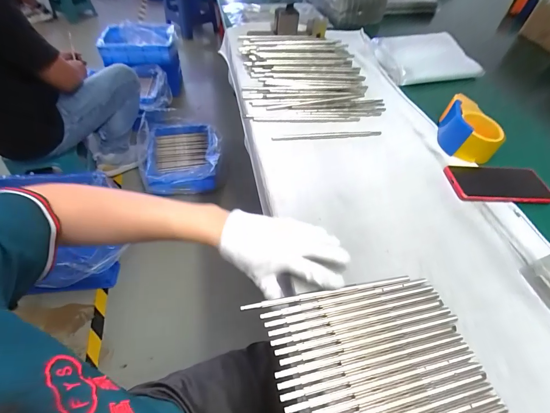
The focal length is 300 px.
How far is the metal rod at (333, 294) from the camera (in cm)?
36.3
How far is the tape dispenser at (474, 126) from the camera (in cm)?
57.1
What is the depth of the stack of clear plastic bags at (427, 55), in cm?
76.4
